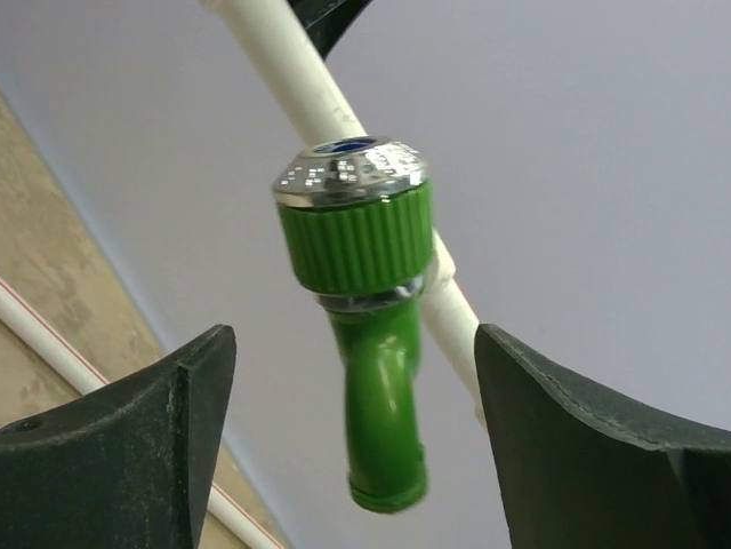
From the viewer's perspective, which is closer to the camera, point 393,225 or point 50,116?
point 393,225

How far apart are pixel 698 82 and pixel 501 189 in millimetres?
226

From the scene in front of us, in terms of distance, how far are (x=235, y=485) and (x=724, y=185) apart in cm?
67.6

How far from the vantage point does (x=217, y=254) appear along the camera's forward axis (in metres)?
0.650

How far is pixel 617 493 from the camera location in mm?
68

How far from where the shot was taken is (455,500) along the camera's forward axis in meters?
0.668

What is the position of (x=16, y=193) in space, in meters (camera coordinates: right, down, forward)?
(-0.398, -0.092, 0.556)

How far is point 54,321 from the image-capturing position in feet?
1.674

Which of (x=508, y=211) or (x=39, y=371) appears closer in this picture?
(x=39, y=371)

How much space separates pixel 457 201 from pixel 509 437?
0.493 m

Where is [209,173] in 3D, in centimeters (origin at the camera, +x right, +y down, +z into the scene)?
(-20.0, -12.9, 63.3)

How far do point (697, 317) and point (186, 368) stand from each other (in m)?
0.632

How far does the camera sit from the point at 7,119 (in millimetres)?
607

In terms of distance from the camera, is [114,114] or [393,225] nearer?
[393,225]

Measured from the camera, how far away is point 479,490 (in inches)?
26.02

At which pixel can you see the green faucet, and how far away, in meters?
[363, 247], 0.113 meters

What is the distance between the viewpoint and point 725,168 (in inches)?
21.19

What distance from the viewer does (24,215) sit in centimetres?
55.1
